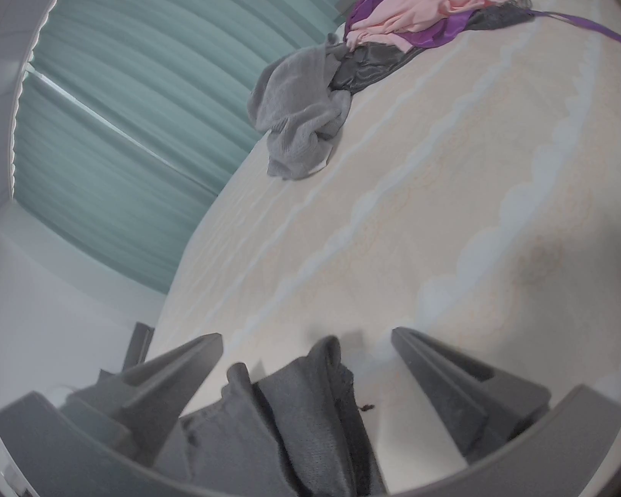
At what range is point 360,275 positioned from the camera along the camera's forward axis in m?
0.113

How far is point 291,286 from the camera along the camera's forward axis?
0.154 metres

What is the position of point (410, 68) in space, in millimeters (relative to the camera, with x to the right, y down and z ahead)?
(130, -224, 176)

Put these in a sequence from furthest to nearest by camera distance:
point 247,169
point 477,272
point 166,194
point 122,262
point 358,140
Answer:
point 122,262 → point 166,194 → point 247,169 → point 358,140 → point 477,272

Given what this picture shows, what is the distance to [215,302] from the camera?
26.1 centimetres

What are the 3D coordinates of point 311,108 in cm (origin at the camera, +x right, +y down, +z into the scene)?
(0.3, -16.6, 20.2)

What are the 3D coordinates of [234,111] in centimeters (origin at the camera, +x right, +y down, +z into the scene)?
(-50.7, -91.2, 109.1)

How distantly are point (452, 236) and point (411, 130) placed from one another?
100 millimetres

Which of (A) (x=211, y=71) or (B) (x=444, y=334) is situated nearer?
(B) (x=444, y=334)

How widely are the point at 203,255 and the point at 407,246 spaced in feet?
1.680

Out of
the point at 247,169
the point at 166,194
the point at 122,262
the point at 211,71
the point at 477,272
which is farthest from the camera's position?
the point at 122,262

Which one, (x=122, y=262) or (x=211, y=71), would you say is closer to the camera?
(x=211, y=71)

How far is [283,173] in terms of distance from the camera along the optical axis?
0.784 feet

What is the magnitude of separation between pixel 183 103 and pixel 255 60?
0.561 metres

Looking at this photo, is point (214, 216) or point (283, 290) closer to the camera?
point (283, 290)

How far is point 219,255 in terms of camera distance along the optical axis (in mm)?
354

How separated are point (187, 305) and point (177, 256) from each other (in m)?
1.765

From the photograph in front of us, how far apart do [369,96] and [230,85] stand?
1.289m

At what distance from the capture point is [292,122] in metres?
0.189

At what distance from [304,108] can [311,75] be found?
73 mm

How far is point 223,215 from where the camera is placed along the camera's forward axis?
516 millimetres

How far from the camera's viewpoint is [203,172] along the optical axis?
1311mm

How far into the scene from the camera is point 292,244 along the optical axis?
0.597ft
